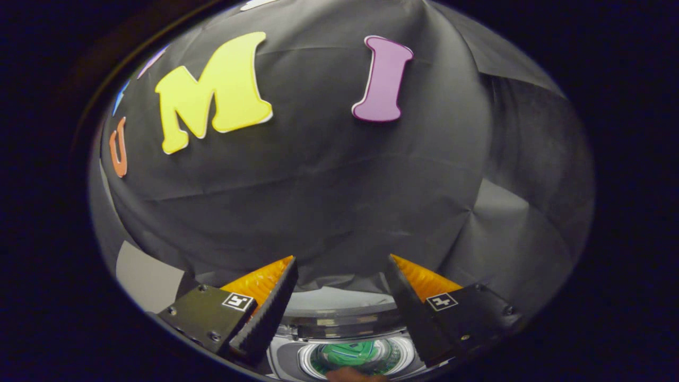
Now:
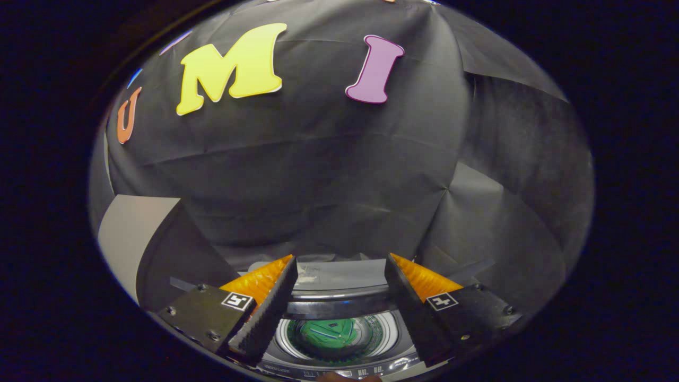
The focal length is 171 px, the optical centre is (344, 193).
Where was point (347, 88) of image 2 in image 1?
[353, 106]
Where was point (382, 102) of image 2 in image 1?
[395, 119]
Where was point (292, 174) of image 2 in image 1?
[303, 208]
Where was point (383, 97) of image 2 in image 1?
[396, 113]
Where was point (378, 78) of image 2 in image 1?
[388, 90]
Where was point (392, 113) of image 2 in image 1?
[407, 130]
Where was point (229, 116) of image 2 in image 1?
[221, 154]
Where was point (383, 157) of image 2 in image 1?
[401, 182]
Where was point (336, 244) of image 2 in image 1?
[356, 267]
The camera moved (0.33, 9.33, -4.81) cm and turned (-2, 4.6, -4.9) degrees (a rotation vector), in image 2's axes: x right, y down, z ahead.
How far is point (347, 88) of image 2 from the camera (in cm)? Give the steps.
Same point in image 1: (353, 106)
Lens distortion: too large to triangulate
Depth ~ 37.7 cm
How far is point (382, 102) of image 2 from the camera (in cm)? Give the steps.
Same point in image 1: (395, 119)
Lens distortion: too large to triangulate
Depth ~ 43.7 cm
